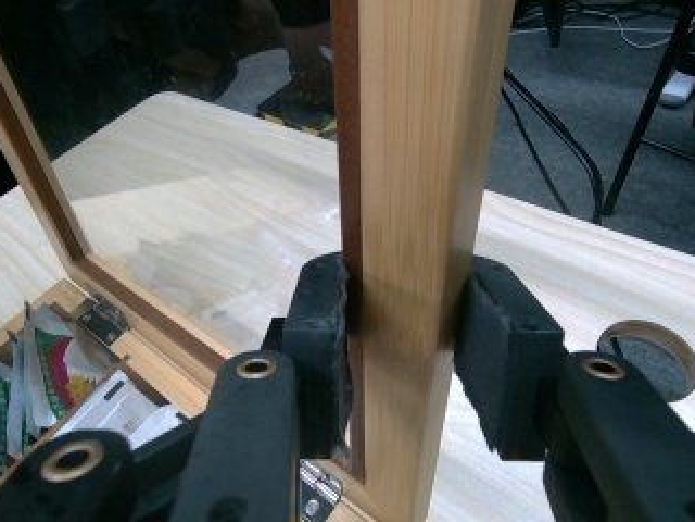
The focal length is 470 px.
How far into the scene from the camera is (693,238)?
41.08 inches

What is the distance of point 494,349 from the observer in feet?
0.252

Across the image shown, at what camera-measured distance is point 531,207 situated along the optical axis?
1.111 feet

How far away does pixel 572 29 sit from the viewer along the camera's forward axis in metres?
1.680

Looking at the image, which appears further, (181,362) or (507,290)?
(181,362)

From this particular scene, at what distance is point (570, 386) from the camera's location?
6.6 cm

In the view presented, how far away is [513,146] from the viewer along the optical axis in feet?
4.370

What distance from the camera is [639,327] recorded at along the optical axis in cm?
26.7

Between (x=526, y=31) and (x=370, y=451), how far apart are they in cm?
195.2

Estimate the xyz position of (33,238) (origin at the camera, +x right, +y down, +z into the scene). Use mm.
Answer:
(-275, -20, 419)

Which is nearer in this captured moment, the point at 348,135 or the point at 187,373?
the point at 348,135

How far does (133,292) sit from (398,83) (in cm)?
19.9

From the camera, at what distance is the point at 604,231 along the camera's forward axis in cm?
31.4

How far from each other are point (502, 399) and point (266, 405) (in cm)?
3.8

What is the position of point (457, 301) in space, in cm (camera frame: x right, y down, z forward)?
(2.1, 0.8, 8.9)

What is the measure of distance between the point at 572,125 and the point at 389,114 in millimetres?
1485

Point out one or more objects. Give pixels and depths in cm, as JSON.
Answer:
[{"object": "wooden frame post", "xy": [422, 164], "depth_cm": 7.0}]

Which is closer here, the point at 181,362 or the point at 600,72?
the point at 181,362
